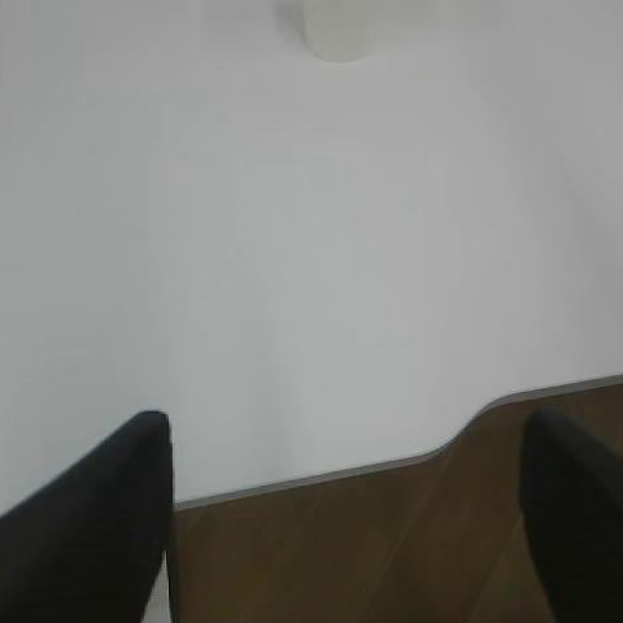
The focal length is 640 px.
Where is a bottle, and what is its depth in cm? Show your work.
Position in the image: (336, 25)
Opposite edges: (305, 31), (371, 31)
Span in pixels = 371 - 305 = 66 px
Physical span ~ 5.2 cm
Distance from the camera = focal length * physical span / span in pixels = 640 * 5.2 / 66 = 50.4 cm
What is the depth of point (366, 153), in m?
0.454
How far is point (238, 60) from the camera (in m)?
0.496
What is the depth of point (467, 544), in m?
1.040
